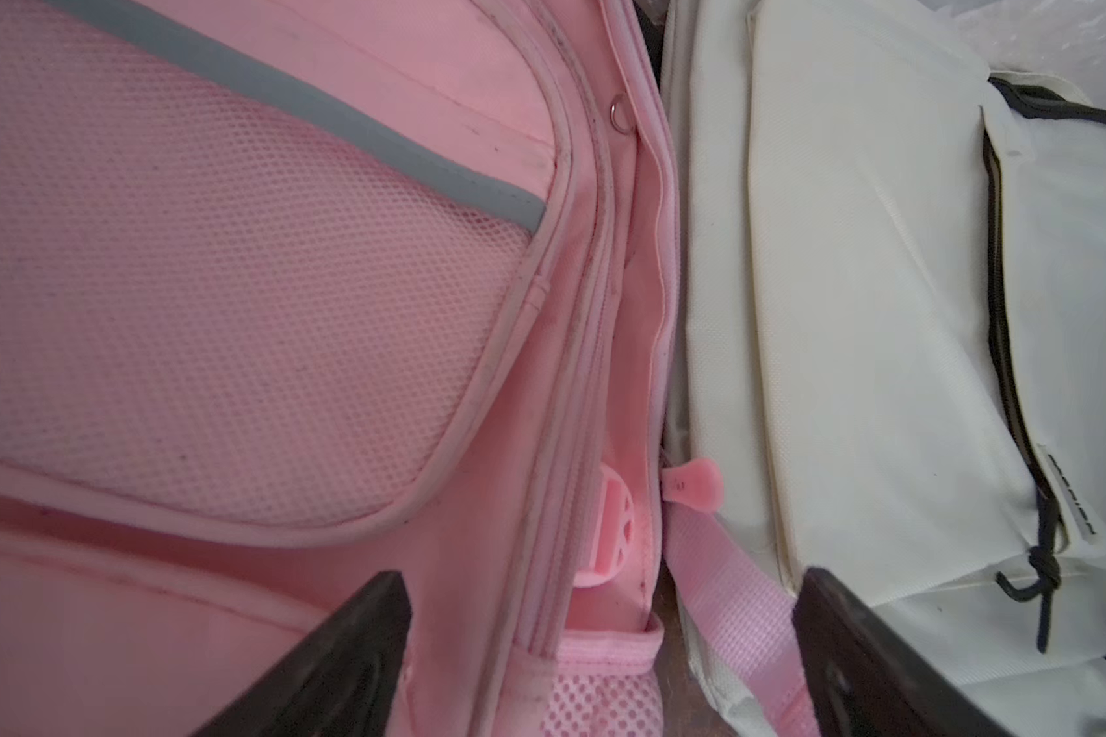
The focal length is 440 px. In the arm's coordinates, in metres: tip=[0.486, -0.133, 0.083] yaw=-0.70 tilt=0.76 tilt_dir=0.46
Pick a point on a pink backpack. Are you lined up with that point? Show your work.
Pink backpack: pixel (251, 296)
Where the gripper would land if lowered vertically: (575, 569)
Error right in the image ≈ -0.076 m
Error up in the image ≈ 0.059 m
Image right, in the arm's axes = (cos(yaw), sin(yaw)) = (cos(-0.70), sin(-0.70)) = (0.765, -0.644)
Image up, in the arm's axes = (-sin(yaw), cos(yaw)) = (0.644, 0.765)
Move = error right × image right + error up × image up = -0.076 × (0.765, -0.644) + 0.059 × (0.644, 0.765) = (-0.020, 0.094) m
New position = tip + move = (0.486, -0.133) + (-0.020, 0.094) = (0.466, -0.039) m
Distance to move = √((-0.020)² + 0.094²) = 0.096 m
Lined up (within 0.02 m)? 0.096 ≥ 0.02, so no
